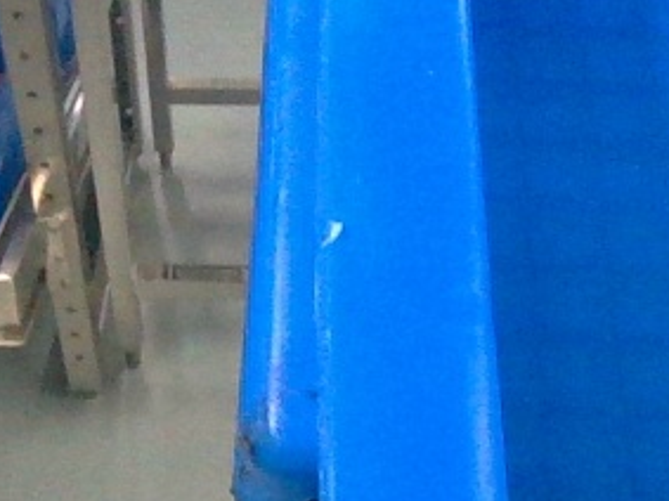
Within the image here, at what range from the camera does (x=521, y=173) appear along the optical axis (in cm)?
28.6

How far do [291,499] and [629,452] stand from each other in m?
0.179

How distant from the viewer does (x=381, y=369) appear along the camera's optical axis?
3.19 inches

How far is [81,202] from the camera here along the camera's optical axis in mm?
1292

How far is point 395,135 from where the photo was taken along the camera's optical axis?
0.304ft

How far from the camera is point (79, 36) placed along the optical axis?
1165 millimetres

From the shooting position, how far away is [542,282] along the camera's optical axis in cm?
26.9

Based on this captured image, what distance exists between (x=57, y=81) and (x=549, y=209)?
0.961 meters

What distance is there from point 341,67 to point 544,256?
187 mm

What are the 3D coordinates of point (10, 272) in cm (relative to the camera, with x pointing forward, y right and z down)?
(114.1, -39.0, 2.8)

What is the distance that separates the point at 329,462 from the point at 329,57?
0.136ft

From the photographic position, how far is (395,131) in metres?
0.093

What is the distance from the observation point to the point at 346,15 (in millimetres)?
100

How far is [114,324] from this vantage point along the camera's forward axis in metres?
1.441

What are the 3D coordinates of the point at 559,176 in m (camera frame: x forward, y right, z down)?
(0.286, 0.066, -0.022)

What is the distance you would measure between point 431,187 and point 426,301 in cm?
1.2

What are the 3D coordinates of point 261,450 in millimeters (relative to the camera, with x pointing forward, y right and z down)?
(86, -7, 18)
